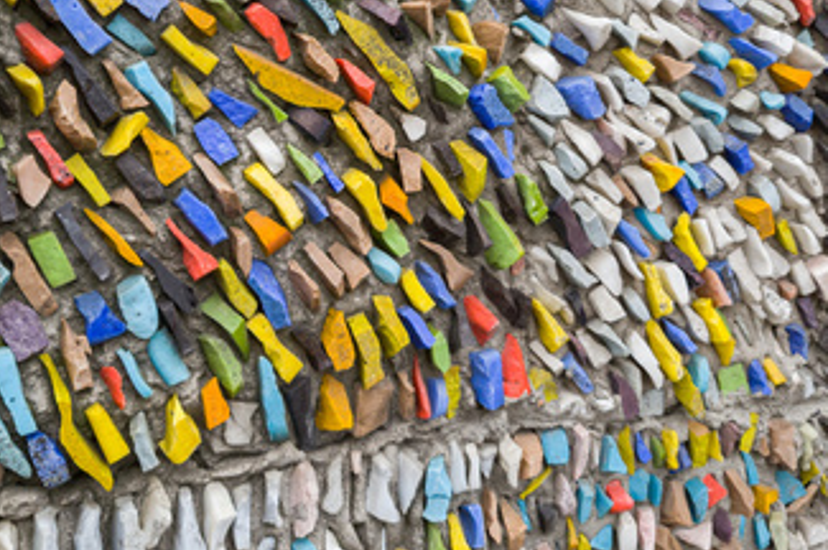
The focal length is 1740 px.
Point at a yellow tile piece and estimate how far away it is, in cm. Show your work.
Location: (72, 431)
Edges: (39, 355), (105, 490)
Apparent size = sqrt((105 - 39)^2 + (490 - 355)^2) = 150 px
True size: about 6.2 cm
Depth = focal length * true size / apparent size = 1740 * 6.2 / 150 = 71.9 cm
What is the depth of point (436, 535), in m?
0.828
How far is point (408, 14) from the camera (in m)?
0.857
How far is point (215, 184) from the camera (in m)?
0.769
